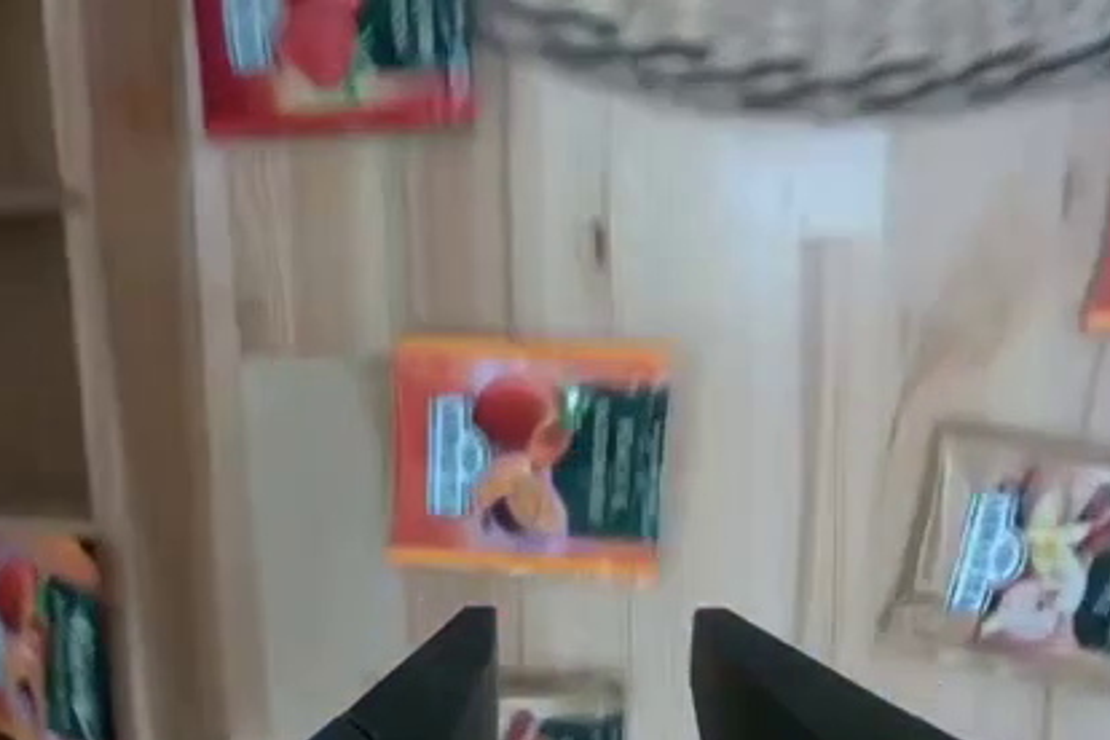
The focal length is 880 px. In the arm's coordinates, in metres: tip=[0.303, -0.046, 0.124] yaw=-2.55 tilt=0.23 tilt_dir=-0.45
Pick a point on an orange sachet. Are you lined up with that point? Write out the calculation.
Orange sachet: pixel (532, 459)
Spot straight below the gripper: (606, 474)
Offset right in the image ≈ -0.020 m
Offset up in the image ≈ 0.004 m
Image right, in the arm's axes = (cos(yaw), sin(yaw)) = (cos(-2.55), sin(-2.55)) = (-0.830, -0.558)
Image up, in the arm's axes = (-sin(yaw), cos(yaw)) = (0.558, -0.830)
Move = offset right × image right + offset up × image up = -0.020 × (-0.830, -0.558) + 0.004 × (0.558, -0.830) = (0.019, 0.008) m
New position = tip + move = (0.303, -0.046) + (0.019, 0.008) = (0.322, -0.038) m
Length of the move = √(0.019² + 0.008²) = 0.021 m
Lined up (within 0.02 m)? 0.021 ≥ 0.02, so no
